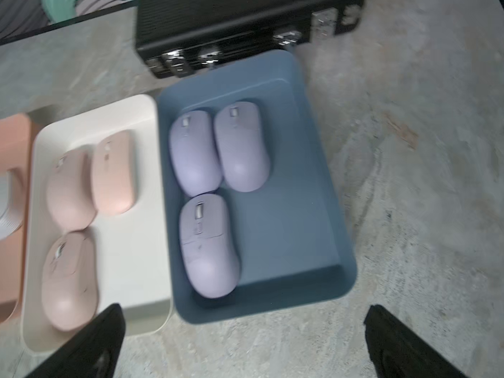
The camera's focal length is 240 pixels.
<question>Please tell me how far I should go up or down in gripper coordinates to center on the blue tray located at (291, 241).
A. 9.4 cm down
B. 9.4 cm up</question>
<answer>A</answer>
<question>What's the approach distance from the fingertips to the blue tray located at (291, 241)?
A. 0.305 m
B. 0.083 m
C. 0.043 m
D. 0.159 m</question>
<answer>D</answer>
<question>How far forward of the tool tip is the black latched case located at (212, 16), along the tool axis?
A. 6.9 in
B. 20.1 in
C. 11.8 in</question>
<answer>C</answer>
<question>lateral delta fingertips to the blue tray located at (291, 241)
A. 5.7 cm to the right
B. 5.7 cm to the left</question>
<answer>A</answer>
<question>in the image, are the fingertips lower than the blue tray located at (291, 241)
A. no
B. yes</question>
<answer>B</answer>
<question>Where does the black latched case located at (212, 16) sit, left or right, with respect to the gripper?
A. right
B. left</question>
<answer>B</answer>
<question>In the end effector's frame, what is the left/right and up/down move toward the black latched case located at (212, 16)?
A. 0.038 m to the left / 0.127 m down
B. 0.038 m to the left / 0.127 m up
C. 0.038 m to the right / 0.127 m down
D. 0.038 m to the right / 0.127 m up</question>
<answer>B</answer>
